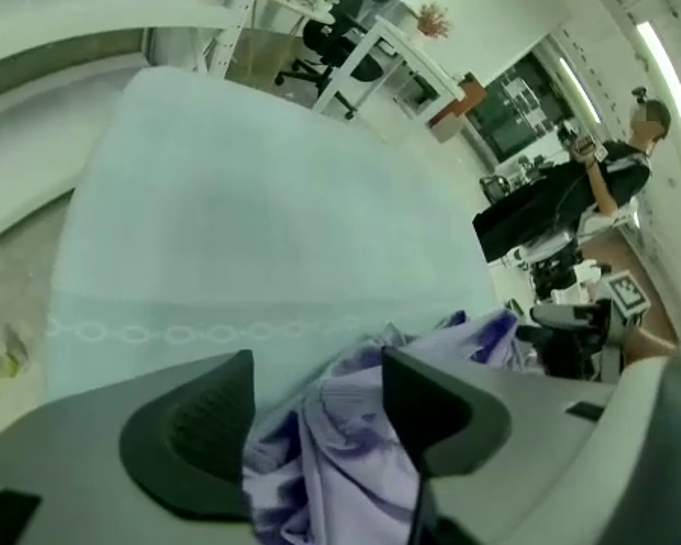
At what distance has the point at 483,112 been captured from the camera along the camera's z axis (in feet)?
12.596

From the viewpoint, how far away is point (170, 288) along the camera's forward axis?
120mm

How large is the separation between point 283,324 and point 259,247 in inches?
2.42

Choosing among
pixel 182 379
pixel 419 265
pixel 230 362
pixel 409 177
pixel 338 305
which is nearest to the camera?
pixel 182 379

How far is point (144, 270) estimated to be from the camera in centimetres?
11.2

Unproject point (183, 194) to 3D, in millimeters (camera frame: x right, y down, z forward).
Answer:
(-115, -55, 137)

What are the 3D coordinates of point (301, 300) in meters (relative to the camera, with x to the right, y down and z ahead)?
(-0.030, 0.022, 0.178)

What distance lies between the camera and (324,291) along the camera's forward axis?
19.3cm

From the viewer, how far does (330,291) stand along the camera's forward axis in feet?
0.645

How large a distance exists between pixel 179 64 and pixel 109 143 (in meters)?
1.078

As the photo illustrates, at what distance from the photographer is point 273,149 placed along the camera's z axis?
20.1 centimetres

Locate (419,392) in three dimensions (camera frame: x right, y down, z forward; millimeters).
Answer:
(26, 39, 70)

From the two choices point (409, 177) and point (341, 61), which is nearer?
point (409, 177)

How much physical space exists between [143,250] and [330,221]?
0.162 m

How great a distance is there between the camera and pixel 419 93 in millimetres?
2735

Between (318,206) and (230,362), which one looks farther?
(318,206)

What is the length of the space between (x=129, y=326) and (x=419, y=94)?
4.003m

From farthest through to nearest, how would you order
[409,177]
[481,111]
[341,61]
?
1. [481,111]
2. [341,61]
3. [409,177]

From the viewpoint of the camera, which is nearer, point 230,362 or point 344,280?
point 230,362

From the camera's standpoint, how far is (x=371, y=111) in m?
1.953

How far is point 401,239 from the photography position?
0.939ft

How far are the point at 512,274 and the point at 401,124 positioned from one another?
2.681m

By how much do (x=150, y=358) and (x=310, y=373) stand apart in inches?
4.26
